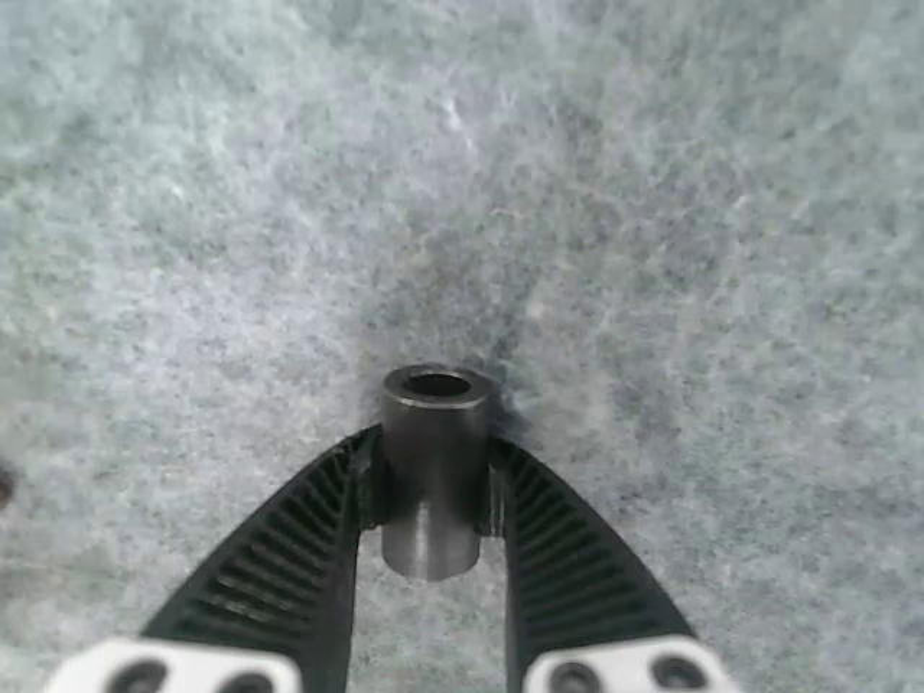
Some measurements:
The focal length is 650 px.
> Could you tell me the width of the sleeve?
Something like 0.7 inches.
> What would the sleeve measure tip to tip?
My estimate is 1.5 inches.
